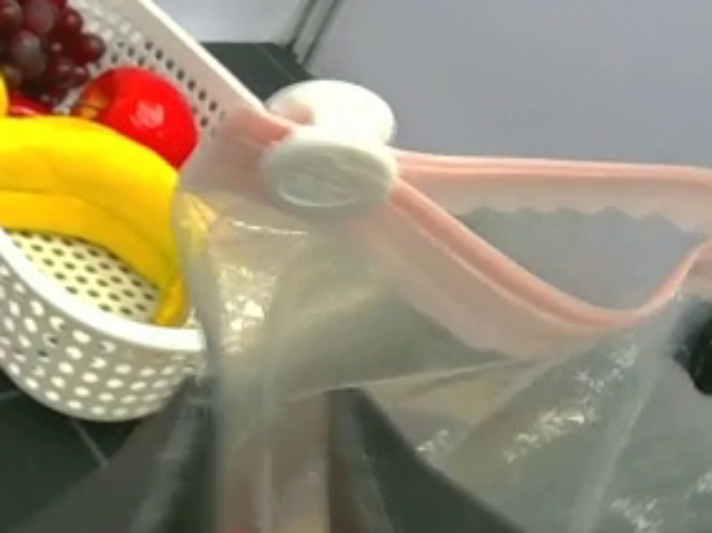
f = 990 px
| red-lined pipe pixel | not in this picture |
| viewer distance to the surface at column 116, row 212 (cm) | 54 |
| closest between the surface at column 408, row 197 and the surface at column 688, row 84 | surface at column 408, row 197 |
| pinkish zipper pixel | column 592, row 225 |
